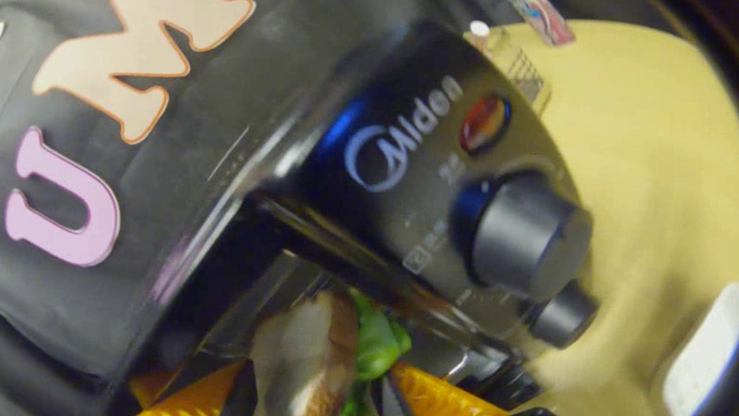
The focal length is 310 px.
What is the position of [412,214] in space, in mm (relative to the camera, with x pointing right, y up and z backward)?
(9, -2, -67)

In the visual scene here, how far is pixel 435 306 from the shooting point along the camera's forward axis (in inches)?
3.21

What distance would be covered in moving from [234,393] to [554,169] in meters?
0.140

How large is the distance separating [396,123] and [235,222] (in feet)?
0.134

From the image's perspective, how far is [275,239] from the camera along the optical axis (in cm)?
6.5

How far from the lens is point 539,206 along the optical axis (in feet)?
0.225

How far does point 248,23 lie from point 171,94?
0.643ft

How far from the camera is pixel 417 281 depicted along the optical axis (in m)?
0.074

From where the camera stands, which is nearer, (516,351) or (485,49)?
(516,351)

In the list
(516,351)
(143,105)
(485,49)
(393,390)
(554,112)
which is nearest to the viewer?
(393,390)

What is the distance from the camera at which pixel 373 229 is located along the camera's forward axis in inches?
2.55

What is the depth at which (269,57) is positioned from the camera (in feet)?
1.472

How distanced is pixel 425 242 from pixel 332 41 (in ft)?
1.791

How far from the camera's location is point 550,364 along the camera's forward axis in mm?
129

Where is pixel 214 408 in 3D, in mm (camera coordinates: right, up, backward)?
(-48, -74, -69)

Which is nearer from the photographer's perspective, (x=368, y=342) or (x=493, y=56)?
(x=368, y=342)

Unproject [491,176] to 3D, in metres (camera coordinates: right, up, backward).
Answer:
(0.031, 0.010, -0.074)

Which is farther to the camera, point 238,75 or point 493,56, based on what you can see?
point 238,75

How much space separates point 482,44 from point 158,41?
1.594ft

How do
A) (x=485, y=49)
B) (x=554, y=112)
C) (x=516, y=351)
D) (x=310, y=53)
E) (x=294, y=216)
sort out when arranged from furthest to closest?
(x=310, y=53) > (x=554, y=112) > (x=485, y=49) > (x=516, y=351) > (x=294, y=216)

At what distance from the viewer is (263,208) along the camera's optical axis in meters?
0.059

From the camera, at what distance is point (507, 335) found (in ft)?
0.342

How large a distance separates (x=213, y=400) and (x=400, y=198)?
9.6 centimetres
